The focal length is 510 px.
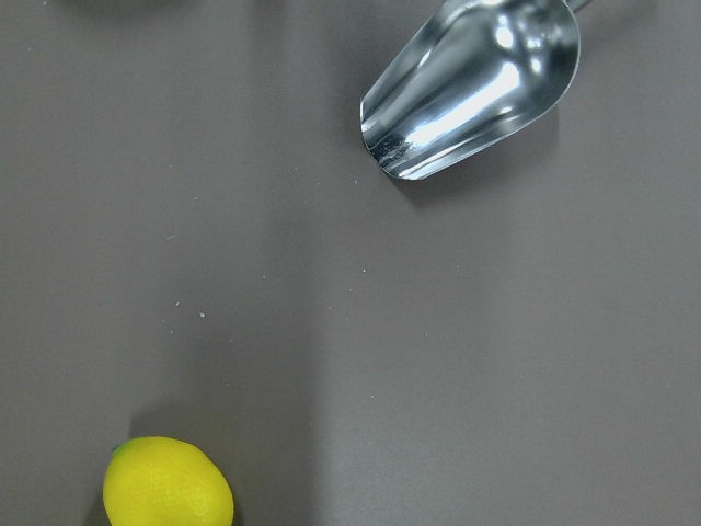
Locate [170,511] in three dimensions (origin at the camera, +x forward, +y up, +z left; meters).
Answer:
(0.299, -0.148, 0.107)

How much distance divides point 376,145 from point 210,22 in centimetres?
15.5

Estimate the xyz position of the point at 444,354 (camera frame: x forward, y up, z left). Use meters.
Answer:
(0.352, -0.065, -0.064)

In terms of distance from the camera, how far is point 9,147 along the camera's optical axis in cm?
37.3

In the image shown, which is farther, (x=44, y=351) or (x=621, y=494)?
(x=44, y=351)

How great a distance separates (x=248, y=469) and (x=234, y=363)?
0.074 metres

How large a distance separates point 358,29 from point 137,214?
208mm

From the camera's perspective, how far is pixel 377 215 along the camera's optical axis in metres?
0.358

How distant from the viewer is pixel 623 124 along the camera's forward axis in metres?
0.353

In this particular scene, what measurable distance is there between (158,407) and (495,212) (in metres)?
0.275

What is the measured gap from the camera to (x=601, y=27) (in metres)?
0.357

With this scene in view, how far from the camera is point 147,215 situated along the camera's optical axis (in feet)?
1.200

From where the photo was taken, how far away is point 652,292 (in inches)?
13.68

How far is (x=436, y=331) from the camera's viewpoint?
0.353 metres

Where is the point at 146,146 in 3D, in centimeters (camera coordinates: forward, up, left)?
(36.8, 8.4, 15.0)

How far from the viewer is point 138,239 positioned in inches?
14.38

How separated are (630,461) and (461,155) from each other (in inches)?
9.33

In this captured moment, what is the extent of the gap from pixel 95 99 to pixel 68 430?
24.0 centimetres

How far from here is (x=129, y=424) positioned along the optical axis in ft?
1.178
